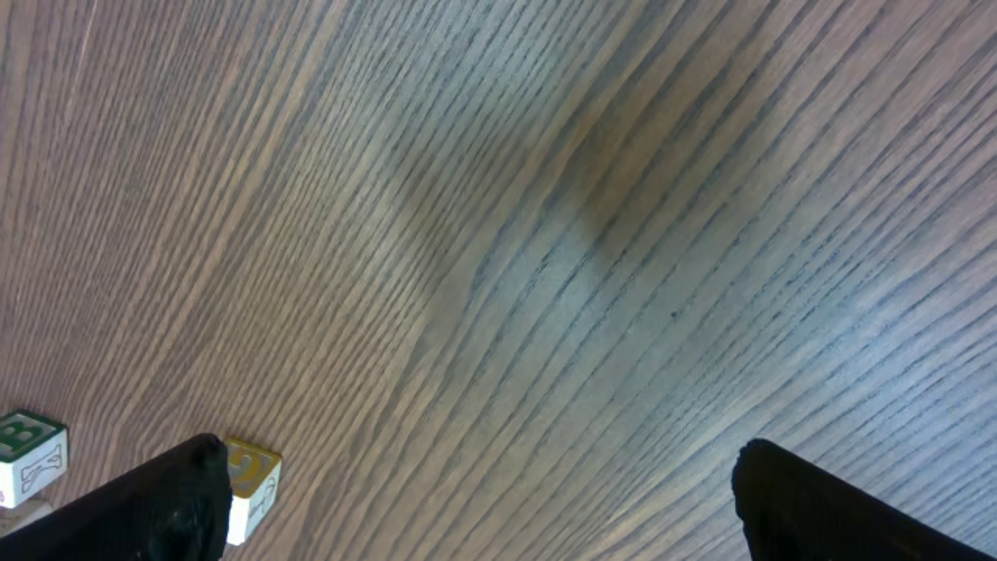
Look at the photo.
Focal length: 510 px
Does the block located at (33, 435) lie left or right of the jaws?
It's left for the block located at (33, 435).
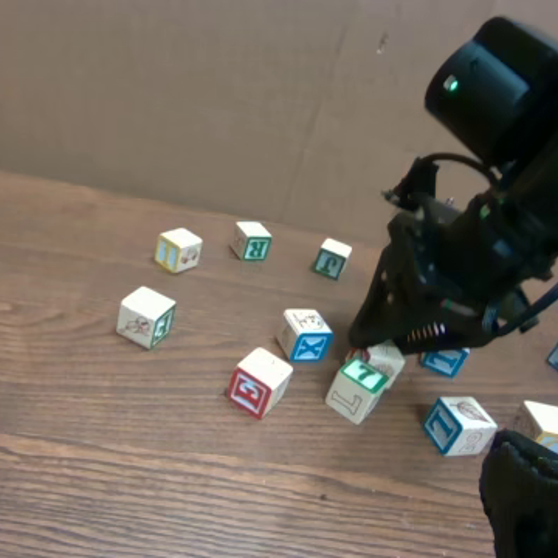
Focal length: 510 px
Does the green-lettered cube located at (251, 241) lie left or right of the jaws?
It's right for the green-lettered cube located at (251, 241).
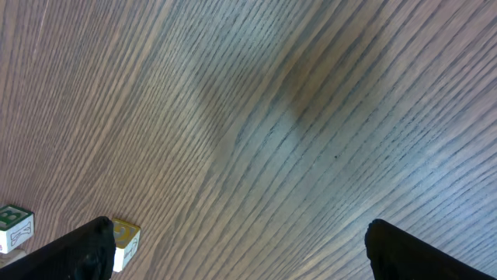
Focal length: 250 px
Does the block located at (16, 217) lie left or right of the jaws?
It's left for the block located at (16, 217).
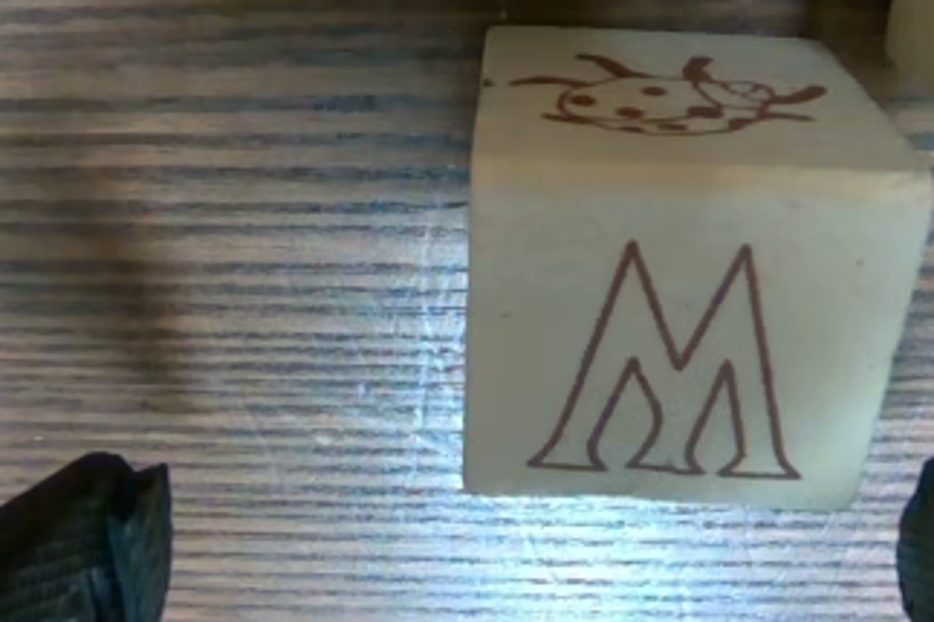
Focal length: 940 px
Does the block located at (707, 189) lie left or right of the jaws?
It's right for the block located at (707, 189).
